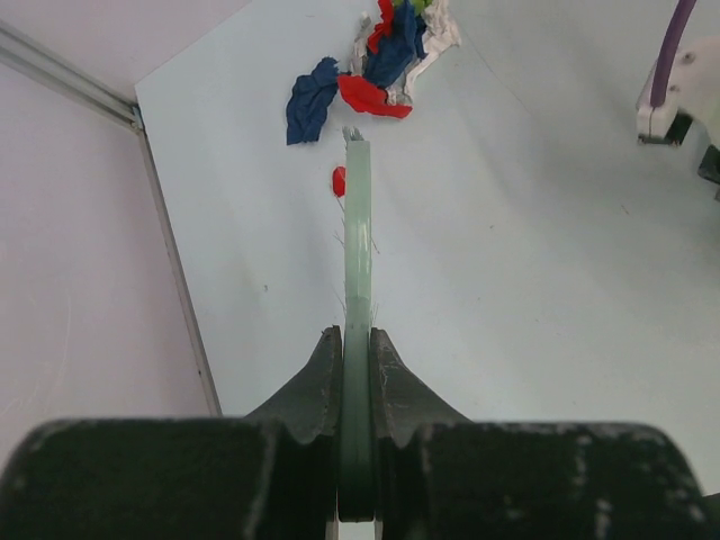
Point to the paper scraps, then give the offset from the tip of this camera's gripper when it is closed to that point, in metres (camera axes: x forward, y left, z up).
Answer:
[383, 57], offset (0.313, -0.022, 0.246)

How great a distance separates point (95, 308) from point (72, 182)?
164mm

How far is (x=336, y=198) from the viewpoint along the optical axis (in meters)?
0.498

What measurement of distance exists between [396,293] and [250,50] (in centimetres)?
37.7

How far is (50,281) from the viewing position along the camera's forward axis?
1.454ft

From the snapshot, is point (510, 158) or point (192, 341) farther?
point (192, 341)

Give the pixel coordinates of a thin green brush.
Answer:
(358, 225)

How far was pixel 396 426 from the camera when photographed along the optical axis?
0.068 m

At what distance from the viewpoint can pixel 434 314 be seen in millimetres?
443

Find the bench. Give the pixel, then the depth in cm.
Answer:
(540,316), 40.9 cm

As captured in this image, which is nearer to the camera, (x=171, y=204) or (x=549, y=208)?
(x=549, y=208)

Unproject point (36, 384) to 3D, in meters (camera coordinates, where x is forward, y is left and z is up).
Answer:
(0.389, 0.293, -0.099)

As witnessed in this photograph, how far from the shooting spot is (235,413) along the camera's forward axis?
50.6 cm

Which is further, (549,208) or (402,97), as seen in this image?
(402,97)

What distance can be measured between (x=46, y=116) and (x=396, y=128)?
1.397 ft

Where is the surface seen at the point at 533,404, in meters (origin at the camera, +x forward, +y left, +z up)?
(0.401, -0.156, -0.120)

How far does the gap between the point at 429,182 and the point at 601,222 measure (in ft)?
0.554

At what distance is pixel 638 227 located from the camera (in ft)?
1.282

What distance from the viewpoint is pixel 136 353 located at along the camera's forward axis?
0.503m

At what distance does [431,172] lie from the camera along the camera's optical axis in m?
0.463
